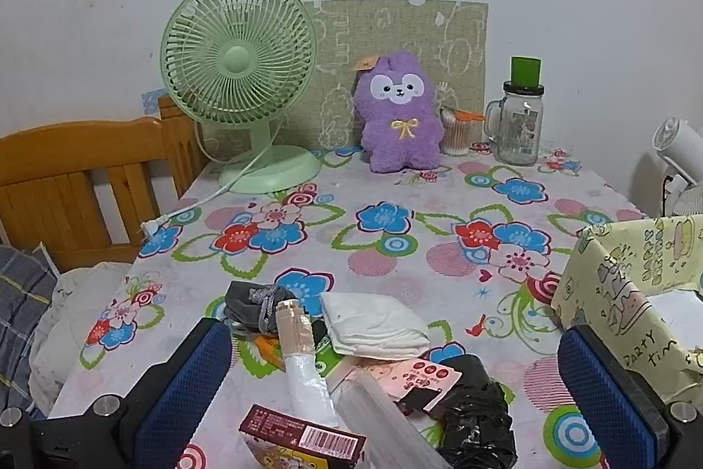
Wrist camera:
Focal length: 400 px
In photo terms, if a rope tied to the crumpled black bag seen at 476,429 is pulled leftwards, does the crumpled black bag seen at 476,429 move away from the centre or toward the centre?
toward the centre
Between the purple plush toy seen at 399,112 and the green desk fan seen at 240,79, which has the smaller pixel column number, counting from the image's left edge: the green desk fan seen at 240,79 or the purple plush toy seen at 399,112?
the green desk fan
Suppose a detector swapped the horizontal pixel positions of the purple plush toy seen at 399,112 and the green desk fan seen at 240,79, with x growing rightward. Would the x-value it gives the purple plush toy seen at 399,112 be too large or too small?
too small
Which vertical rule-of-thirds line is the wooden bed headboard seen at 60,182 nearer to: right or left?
left
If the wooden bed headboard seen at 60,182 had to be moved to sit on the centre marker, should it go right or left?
right
